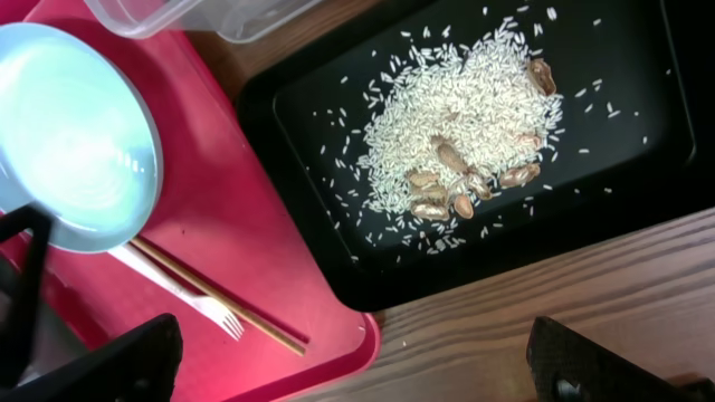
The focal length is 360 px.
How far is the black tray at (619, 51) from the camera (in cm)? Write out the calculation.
Real span ≈ 26.5 cm
Opposite edges: (277, 188), (677, 65)
Span in pixels = √((677 − 277)² + (188 − 65)²) = 418 px
Depth = focal length × real span ÷ span in pixels = 360 × 26.5 ÷ 418 = 22.8 cm
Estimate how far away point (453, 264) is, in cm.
28.2
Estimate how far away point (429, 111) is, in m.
0.25
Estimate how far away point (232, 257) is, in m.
0.33
